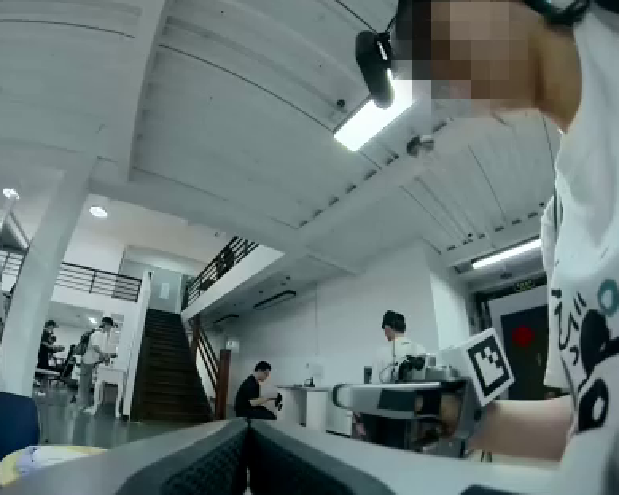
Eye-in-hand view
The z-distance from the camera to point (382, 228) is 313.9cm.
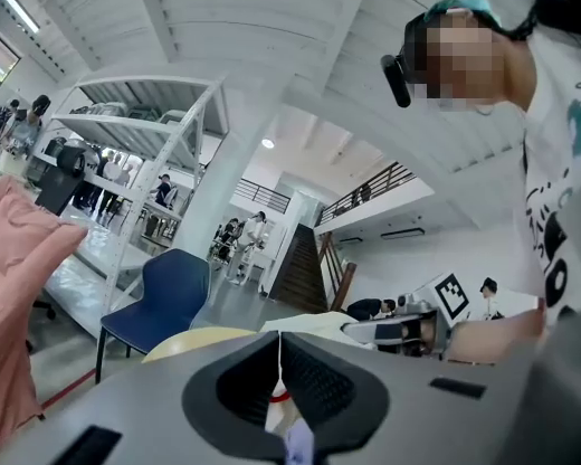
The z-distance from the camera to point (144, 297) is 78.5cm.
